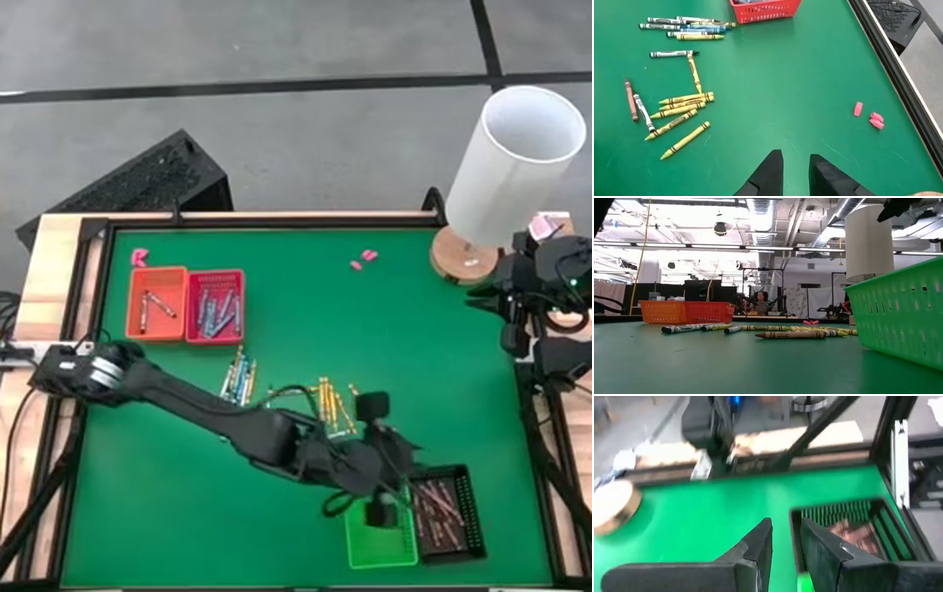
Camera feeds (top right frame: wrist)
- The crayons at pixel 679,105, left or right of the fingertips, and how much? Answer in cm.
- About 17.6 centimeters to the left.
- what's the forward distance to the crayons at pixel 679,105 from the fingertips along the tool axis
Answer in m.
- The crayons at pixel 679,105 is 0.297 meters ahead.
